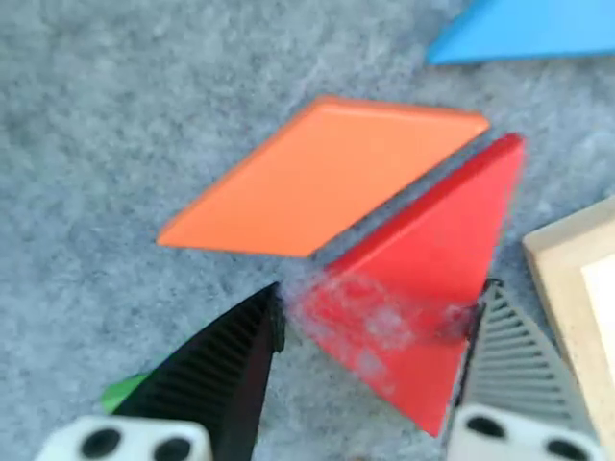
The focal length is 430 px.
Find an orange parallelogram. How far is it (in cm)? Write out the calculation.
Location: (328, 178)
Opposite edges: (283, 126), (352, 224)
Apparent size = √((352 − 283)² + (224 − 126)²) = 120 px
Real size ≈ 2.5 cm
Depth = focal length × real size ÷ apparent size = 430 × 2.5 ÷ 120 = 9.0 cm
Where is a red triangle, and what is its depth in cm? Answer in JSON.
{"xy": [432, 240], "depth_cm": 10.0}
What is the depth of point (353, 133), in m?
0.09
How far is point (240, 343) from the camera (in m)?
0.10
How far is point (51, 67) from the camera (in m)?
0.09
